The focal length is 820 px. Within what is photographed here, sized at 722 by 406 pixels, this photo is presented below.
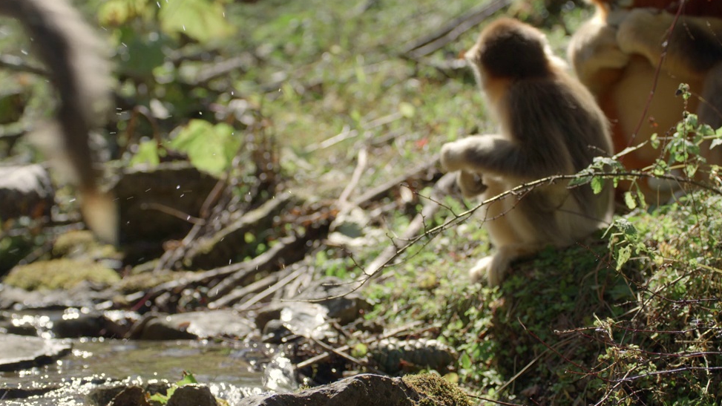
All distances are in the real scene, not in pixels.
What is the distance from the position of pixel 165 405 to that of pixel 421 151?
145 inches

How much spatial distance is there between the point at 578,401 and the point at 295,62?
286 inches

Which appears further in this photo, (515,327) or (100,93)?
(515,327)

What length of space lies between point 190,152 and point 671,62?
3.61m

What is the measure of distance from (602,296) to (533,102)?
3.64ft

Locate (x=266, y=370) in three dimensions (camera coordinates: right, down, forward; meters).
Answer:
(-0.46, 0.82, 3.99)

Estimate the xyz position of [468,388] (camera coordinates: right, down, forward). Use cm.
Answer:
(49, 85, 378)

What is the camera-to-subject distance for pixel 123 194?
20.8 feet

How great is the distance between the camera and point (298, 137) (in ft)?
25.4

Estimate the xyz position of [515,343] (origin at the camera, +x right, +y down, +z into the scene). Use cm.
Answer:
(72, 66, 385)

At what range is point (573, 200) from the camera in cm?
428

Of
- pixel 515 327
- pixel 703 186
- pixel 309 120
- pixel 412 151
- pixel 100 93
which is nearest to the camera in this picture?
pixel 100 93

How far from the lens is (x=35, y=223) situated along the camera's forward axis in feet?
22.0

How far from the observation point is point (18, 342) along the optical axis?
4272 millimetres

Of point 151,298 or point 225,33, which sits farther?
point 225,33

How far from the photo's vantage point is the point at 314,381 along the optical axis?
3956mm

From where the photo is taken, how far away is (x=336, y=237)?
18.2 feet

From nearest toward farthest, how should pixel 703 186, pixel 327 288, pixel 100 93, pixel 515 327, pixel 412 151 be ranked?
pixel 100 93
pixel 703 186
pixel 515 327
pixel 327 288
pixel 412 151

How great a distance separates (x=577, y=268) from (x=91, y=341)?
2.78 metres

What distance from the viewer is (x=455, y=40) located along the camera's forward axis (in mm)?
8631

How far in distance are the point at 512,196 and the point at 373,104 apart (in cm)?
413

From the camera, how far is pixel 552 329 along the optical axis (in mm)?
3642

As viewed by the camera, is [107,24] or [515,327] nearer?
[515,327]
